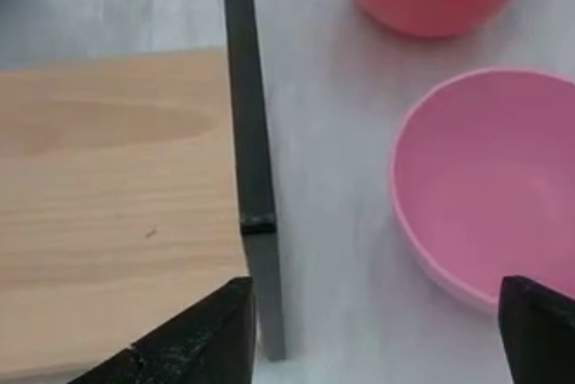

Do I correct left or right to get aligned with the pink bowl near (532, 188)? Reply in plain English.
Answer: The pink bowl near (532, 188) lies to the gripper's right.
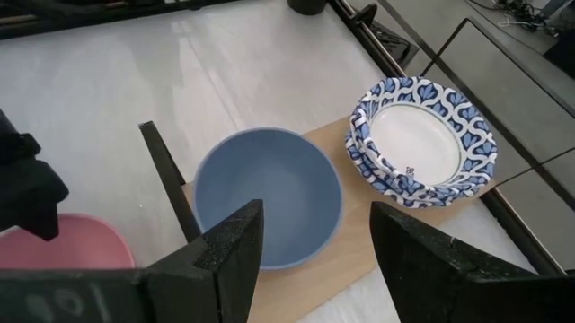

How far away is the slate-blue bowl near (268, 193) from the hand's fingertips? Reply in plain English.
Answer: The gap between the jaw tips and the slate-blue bowl near (268, 193) is about 22 centimetres.
